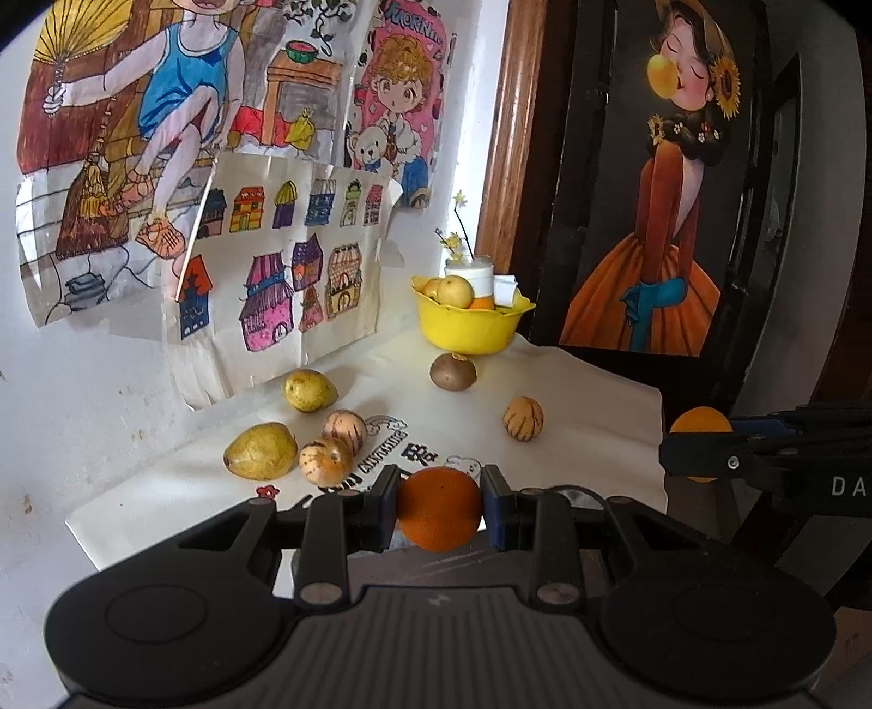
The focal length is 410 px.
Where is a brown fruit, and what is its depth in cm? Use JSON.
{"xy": [452, 372], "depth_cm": 55.8}
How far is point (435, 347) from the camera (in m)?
0.705
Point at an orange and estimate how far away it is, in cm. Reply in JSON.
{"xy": [440, 500], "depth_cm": 12.6}
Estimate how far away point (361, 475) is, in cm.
39.7
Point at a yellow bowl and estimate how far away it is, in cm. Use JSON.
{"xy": [452, 328], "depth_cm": 64.4}
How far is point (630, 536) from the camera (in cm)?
7.5
